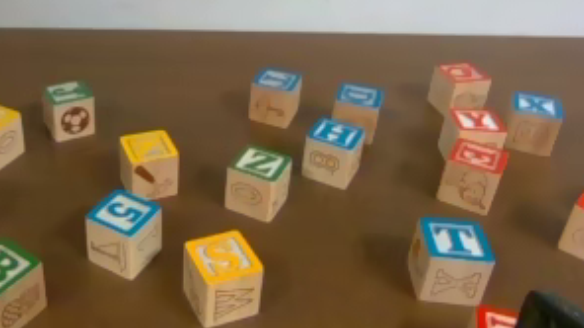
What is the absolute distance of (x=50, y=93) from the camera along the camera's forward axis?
42.4cm

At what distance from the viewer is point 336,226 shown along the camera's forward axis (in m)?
0.394

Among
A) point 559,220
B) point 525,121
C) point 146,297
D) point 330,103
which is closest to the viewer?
point 146,297

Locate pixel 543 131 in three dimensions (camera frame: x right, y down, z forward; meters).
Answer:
(0.166, -0.024, 0.479)

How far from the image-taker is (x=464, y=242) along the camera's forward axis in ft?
1.144

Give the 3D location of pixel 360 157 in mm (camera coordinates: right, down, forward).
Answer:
(41, -5, 433)

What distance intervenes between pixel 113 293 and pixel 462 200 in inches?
8.65

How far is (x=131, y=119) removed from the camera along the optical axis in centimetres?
46.6

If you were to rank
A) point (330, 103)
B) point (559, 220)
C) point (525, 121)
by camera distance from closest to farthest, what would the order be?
1. point (559, 220)
2. point (525, 121)
3. point (330, 103)

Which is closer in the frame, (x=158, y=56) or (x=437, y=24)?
(x=158, y=56)

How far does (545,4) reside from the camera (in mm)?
656

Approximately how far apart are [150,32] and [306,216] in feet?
0.961

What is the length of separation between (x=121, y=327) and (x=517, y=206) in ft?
0.846

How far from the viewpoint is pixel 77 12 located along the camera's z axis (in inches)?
22.96

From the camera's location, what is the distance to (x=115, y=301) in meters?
0.320

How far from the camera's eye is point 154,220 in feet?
1.099

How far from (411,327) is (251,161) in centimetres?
12.4

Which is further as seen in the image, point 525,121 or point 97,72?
point 97,72

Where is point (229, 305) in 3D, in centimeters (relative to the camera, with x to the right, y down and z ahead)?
(-3.1, 6.7, 31.4)

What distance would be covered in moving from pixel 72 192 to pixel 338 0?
1.117 ft

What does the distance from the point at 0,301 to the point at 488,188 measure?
283mm

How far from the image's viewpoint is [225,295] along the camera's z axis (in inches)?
12.17

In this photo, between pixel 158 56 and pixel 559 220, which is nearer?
pixel 559 220
